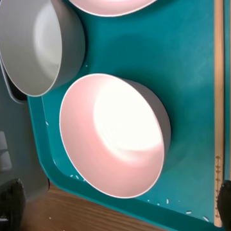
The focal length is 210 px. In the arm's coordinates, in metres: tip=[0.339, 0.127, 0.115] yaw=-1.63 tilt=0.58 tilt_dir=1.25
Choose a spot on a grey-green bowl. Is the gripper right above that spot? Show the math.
Grey-green bowl: at (35, 42)
Going straight down, the gripper lands at: (190, 122)
Gap right in the image ≈ -0.209 m
Gap up in the image ≈ 0.075 m
Image right, in the arm's axes = (cos(yaw), sin(yaw)) = (cos(-1.63), sin(-1.63)) = (-0.059, -0.998)
Image up, in the arm's axes = (-sin(yaw), cos(yaw)) = (0.998, -0.059)
Move = gap right × image right + gap up × image up = -0.209 × (-0.059, -0.998) + 0.075 × (0.998, -0.059) = (0.087, 0.204) m
New position = tip + move = (0.339, 0.127) + (0.087, 0.204) = (0.426, 0.331) m
Length of the move = √(0.087² + 0.204²) = 0.222 m
Lined up (within 0.02 m)? 0.222 ≥ 0.02, so no
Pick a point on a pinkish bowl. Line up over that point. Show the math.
Pinkish bowl: at (111, 134)
Going straight down, the gripper lands at: (190, 122)
Gap right in the image ≈ -0.086 m
Gap up in the image ≈ -0.030 m
Image right, in the arm's axes = (cos(yaw), sin(yaw)) = (cos(-1.63), sin(-1.63)) = (-0.059, -0.998)
Image up, in the arm's axes = (-sin(yaw), cos(yaw)) = (0.998, -0.059)
Move = gap right × image right + gap up × image up = -0.086 × (-0.059, -0.998) + (-0.030) × (0.998, -0.059) = (-0.025, 0.088) m
New position = tip + move = (0.339, 0.127) + (-0.025, 0.088) = (0.314, 0.215) m
Length of the move = √((-0.025)² + 0.088²) = 0.091 m
Lined up before moving (within 0.02 m)? 0.091 ≥ 0.02, so no
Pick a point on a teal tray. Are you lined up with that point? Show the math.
Teal tray: at (192, 44)
Going straight down, the gripper lands at: (190, 122)
Gap right in the image ≈ -0.005 m
Gap up in the image ≈ 0.068 m
Image right, in the arm's axes = (cos(yaw), sin(yaw)) = (cos(-1.63), sin(-1.63)) = (-0.059, -0.998)
Image up, in the arm's axes = (-sin(yaw), cos(yaw)) = (0.998, -0.059)
Move = gap right × image right + gap up × image up = -0.005 × (-0.059, -0.998) + 0.068 × (0.998, -0.059) = (0.068, 0.001) m
New position = tip + move = (0.339, 0.127) + (0.068, 0.001) = (0.407, 0.128) m
Length of the move = √(0.068² + 0.001²) = 0.068 m
Lined up (within 0.02 m)? 0.068 ≥ 0.02, so no
